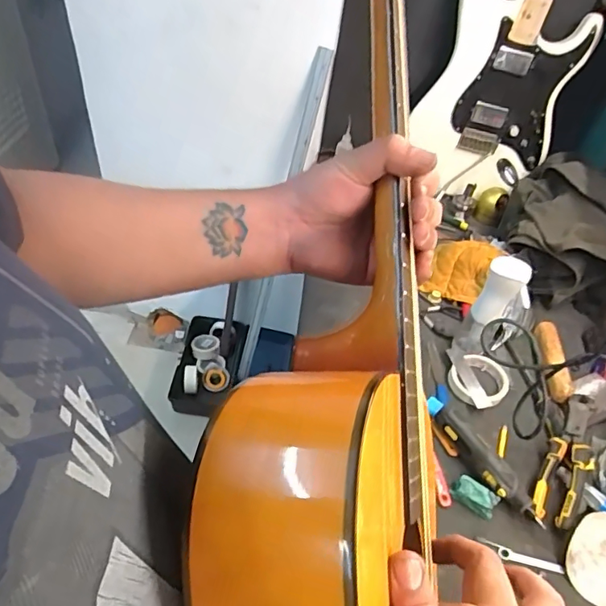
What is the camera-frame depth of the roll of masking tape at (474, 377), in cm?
84.3
